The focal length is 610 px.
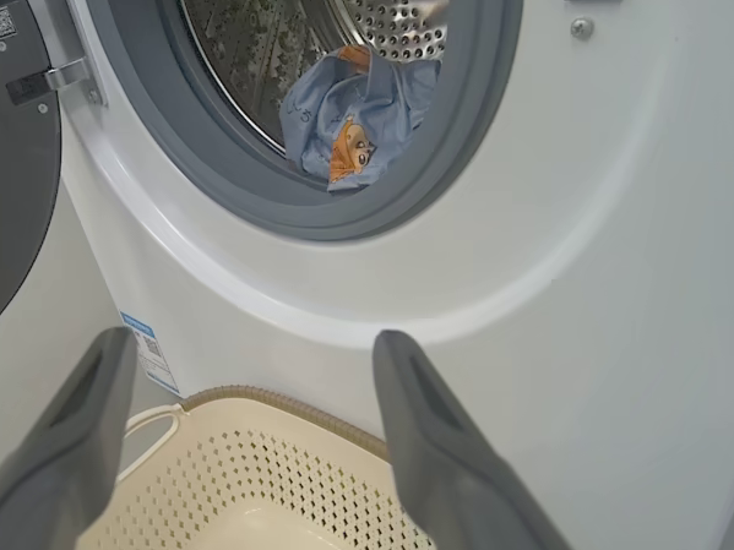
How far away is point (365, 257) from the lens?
0.425 meters

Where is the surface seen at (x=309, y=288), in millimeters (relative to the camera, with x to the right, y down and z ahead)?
(-47, 11, 473)

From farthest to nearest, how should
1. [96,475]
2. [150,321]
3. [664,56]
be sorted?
[150,321], [664,56], [96,475]

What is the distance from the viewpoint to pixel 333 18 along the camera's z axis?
76.5 centimetres

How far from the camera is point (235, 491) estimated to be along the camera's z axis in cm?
59.8

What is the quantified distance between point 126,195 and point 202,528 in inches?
13.48

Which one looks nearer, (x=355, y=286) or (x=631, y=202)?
(x=631, y=202)

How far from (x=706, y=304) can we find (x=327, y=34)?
0.597 meters

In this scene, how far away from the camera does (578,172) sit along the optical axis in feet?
1.002

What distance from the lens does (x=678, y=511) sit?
361 mm

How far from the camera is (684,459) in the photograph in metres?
0.341

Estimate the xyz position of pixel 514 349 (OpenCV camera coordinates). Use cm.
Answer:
(8.0, 4.3, 36.4)

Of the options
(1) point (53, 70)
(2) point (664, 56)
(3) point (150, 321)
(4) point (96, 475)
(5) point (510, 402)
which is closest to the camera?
(4) point (96, 475)

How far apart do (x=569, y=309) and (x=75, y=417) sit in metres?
0.289

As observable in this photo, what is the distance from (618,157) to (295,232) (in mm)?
228

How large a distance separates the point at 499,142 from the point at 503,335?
0.108 m

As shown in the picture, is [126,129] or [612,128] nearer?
[612,128]

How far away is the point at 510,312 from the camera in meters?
0.351

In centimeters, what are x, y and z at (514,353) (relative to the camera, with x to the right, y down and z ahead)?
(8.1, 4.5, 36.5)

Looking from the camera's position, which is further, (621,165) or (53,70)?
(53,70)

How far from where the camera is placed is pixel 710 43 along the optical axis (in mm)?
239

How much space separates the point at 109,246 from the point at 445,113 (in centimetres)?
42.5

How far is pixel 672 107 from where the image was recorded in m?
0.258
